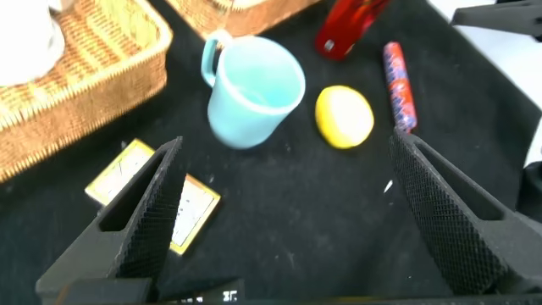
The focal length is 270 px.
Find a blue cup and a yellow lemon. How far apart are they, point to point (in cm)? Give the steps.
Blue cup: pixel (257, 83), depth ≈ 29.3 cm
Yellow lemon: pixel (345, 119), depth ≈ 32.2 cm
Gap across the image ≈ 10.8 cm
Depth gap = 32.2 - 29.3 = 2.9 cm
Distance = √(gap across the image² + depth gap²) = √(10.8² + 2.9²) = 11.2 cm
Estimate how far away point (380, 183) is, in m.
0.35
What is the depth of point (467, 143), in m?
0.45
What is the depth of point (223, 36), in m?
0.25
